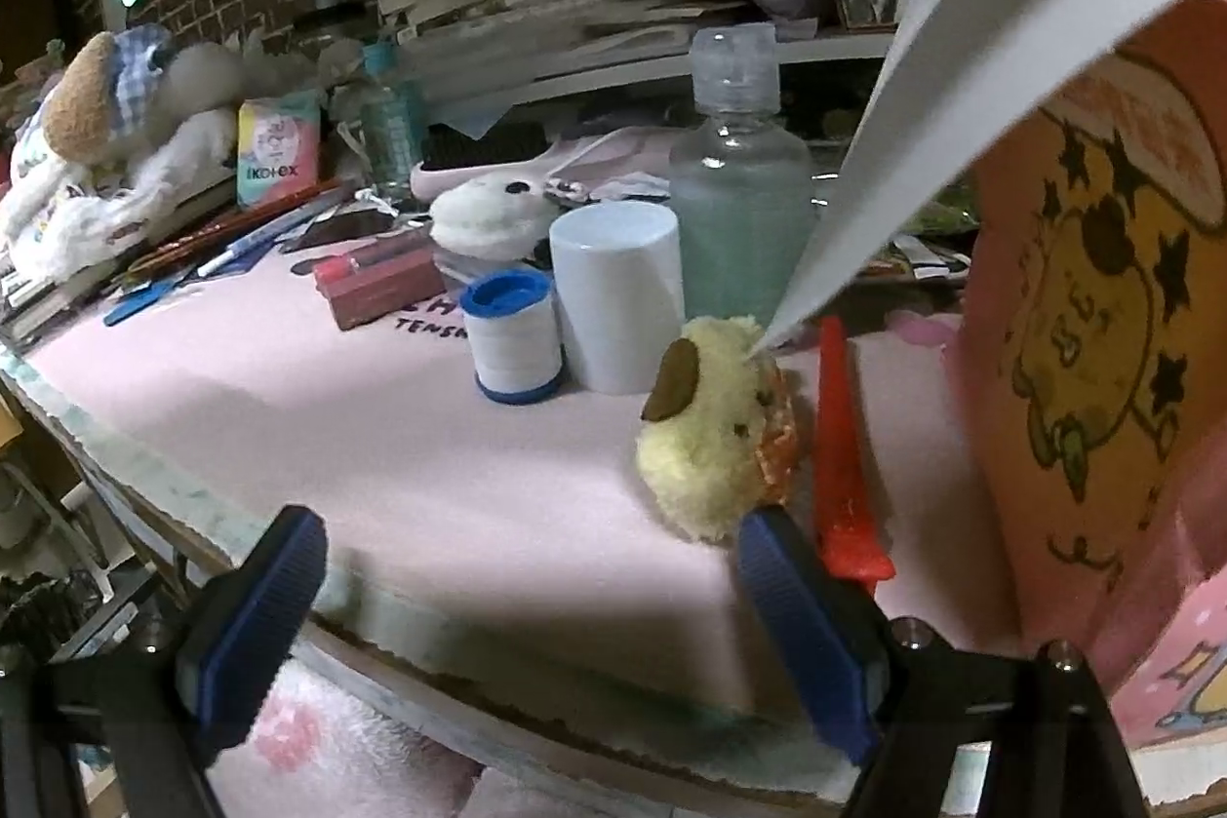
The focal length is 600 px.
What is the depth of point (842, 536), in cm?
11.0
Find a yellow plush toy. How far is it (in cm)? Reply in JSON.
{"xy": [716, 433], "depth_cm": 13.1}
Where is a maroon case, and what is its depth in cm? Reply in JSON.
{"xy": [379, 287], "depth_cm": 25.5}
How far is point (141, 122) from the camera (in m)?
0.365
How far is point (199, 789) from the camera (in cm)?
4.3
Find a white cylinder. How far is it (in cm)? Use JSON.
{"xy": [618, 296], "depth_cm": 16.9}
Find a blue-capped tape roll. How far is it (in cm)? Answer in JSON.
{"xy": [511, 335], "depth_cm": 17.9}
